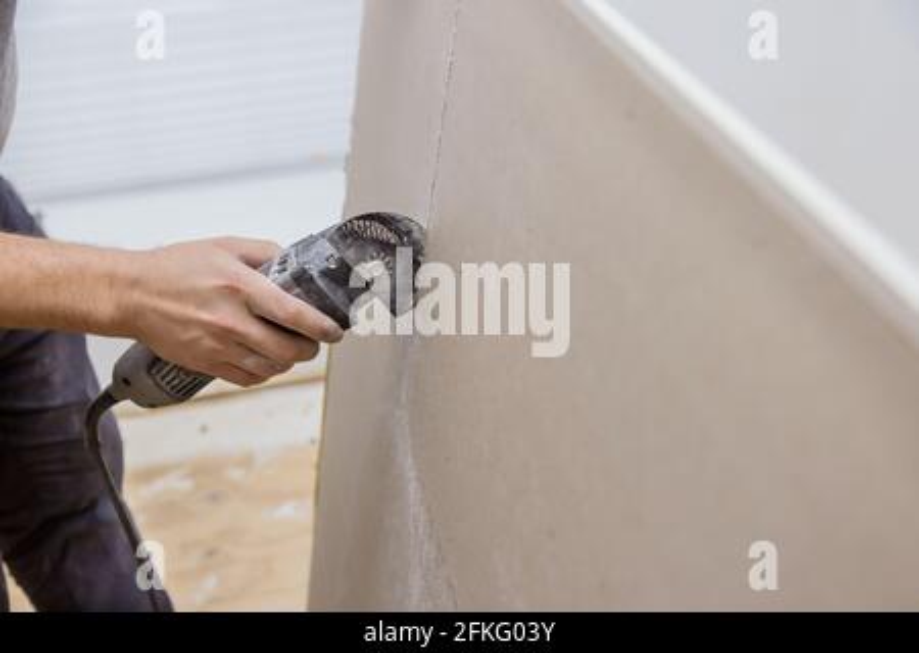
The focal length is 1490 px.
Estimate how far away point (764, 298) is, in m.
0.743
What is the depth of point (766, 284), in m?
0.742
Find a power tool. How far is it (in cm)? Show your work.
Pixel: (303, 278)
Edges: (94, 458), (413, 221)
Span in pixels = sqrt((413 - 94)^2 + (458 - 221)^2) = 397 px
Real span: about 29.0 cm
Depth = focal length * real span / span in pixels = 1490 * 29.0 / 397 = 108.8 cm
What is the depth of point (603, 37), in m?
0.862
